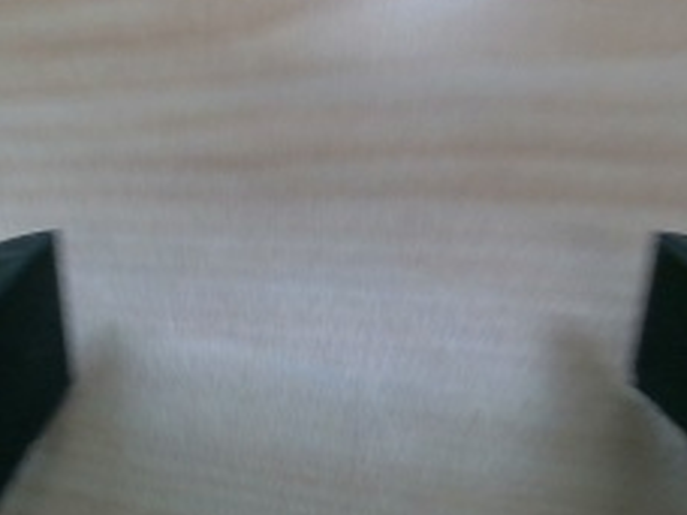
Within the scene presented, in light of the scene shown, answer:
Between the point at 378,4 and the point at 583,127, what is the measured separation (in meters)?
0.05

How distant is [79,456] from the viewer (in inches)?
3.81

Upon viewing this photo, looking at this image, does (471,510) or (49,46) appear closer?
(471,510)

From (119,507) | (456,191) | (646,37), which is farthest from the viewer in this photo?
(646,37)

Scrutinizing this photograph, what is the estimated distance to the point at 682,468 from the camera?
0.341 feet

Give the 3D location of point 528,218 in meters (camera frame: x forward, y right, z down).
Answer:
(0.117, 0.032, -0.007)

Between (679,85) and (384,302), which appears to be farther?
(679,85)

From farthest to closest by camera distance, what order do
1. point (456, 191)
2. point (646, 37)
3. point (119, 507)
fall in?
point (646, 37)
point (456, 191)
point (119, 507)

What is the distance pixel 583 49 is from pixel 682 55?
0.83 inches

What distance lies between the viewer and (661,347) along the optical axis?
8.6cm

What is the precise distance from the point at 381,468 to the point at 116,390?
0.139 ft

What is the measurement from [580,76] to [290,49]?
5.8cm

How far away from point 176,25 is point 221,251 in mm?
51

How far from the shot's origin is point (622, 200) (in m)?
0.12

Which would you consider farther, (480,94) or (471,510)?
(480,94)

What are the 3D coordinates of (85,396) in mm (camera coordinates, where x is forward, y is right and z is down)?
(100, -40, 21)

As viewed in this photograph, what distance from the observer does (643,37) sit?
0.14 m

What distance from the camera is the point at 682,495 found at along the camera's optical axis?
0.10 m

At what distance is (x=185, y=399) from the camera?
0.10 metres

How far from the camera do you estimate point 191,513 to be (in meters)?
0.10

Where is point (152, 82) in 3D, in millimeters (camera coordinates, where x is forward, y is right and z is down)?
(122, -37, -34)

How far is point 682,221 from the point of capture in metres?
0.12

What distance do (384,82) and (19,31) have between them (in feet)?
0.24
